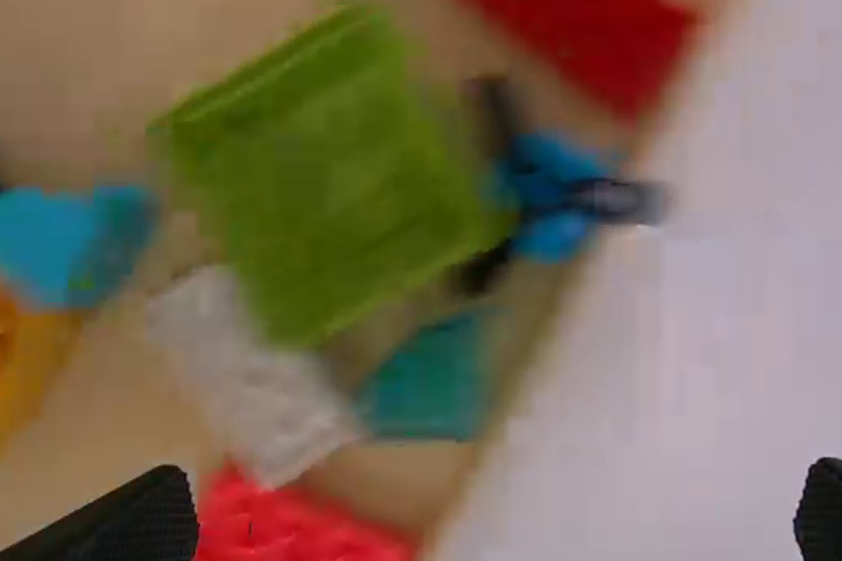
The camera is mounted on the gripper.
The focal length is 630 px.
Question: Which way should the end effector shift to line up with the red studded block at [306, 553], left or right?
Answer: Left.

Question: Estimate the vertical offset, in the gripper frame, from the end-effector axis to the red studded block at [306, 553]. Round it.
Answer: Down 0.09 metres.

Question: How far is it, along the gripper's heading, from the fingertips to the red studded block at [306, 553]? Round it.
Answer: About 0.06 metres.

